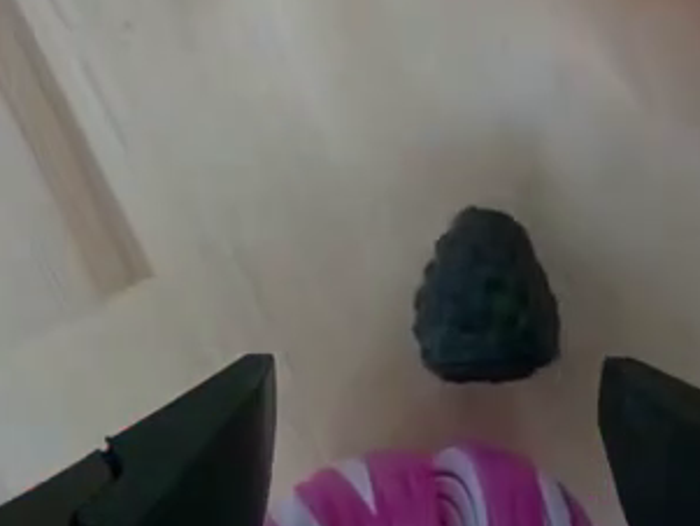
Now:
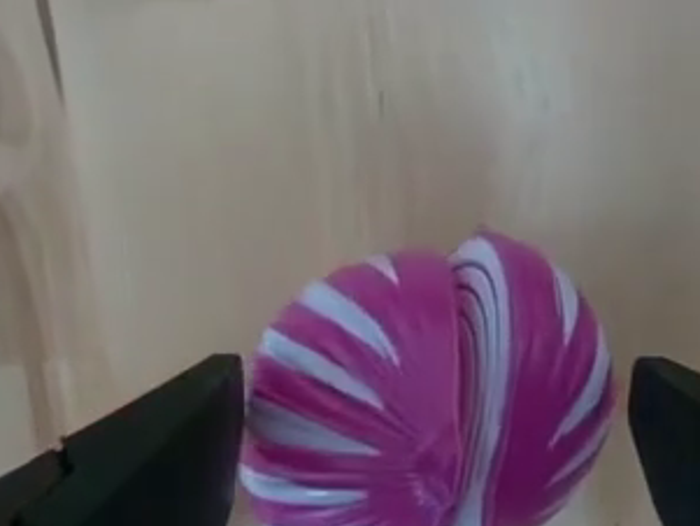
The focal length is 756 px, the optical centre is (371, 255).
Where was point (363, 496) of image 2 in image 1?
out of view
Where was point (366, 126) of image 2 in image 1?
[283, 385]
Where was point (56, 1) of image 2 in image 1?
out of view
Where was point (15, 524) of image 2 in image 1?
on the gripper
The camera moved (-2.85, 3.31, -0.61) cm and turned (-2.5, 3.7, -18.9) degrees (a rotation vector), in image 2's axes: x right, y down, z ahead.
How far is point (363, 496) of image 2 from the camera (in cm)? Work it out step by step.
In image 1: out of view, so can't triangulate
Depth by eye ≈ 9.8 cm
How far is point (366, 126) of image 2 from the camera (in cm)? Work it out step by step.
In image 1: (283, 385)
Lens distortion: small
With the camera's turn undone = (283, 385) rotated by (2.5, -3.7, 18.9) degrees = (202, 309)
Parallax in y = 309 − 126 = 183 px
Pixels from centre = 309 − 255 = 54 px
Depth = (focal length × move down − pixels from centre × move ahead) / parallax = (756 × 3.31 − 54 × (-0.61)) / 183 = (2502.36 − (-32.94)) / 183 = 2535.3 / 183 = 13.9 cm
